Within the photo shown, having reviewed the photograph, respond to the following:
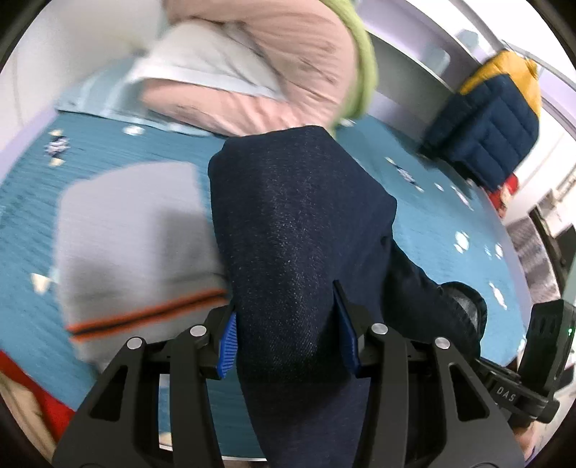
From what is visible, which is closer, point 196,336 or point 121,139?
point 196,336

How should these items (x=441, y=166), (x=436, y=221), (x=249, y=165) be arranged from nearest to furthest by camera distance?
1. (x=249, y=165)
2. (x=436, y=221)
3. (x=441, y=166)

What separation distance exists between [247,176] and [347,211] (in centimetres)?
7.0

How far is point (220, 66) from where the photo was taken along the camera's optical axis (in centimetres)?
33.7

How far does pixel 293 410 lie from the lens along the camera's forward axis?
0.079 meters

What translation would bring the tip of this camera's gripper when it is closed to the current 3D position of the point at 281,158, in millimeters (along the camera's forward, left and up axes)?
(4, 4, 81)

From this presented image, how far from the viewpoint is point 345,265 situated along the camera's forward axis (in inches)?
5.19

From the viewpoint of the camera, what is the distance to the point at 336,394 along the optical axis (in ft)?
0.285

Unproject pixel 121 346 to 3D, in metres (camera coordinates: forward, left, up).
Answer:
(0.142, 0.156, -0.106)

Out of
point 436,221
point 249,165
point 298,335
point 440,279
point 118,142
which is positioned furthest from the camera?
point 436,221

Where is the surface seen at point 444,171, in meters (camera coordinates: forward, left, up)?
(0.944, -0.837, 0.328)

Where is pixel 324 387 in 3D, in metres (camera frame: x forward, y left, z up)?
(0.085, -0.017, -0.073)

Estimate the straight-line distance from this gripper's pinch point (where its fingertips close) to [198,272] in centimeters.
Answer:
12.5

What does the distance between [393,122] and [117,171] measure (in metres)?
1.192

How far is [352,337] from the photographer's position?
7.4 centimetres

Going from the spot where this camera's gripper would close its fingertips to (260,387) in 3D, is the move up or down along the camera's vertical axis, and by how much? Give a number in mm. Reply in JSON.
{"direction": "down", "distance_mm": 37}

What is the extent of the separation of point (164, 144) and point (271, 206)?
1.192ft

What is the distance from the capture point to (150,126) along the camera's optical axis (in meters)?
0.366

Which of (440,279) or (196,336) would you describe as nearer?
(196,336)

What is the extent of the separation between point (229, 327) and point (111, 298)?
0.169 m

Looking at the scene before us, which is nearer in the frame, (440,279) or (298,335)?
(298,335)

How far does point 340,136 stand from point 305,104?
0.270 m

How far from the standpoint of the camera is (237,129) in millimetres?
411

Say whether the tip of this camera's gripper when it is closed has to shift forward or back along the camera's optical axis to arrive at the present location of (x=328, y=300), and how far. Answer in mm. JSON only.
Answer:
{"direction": "back", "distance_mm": 26}

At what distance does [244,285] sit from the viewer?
103 millimetres

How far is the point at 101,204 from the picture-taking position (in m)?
0.194

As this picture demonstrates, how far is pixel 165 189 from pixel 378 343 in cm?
28.9
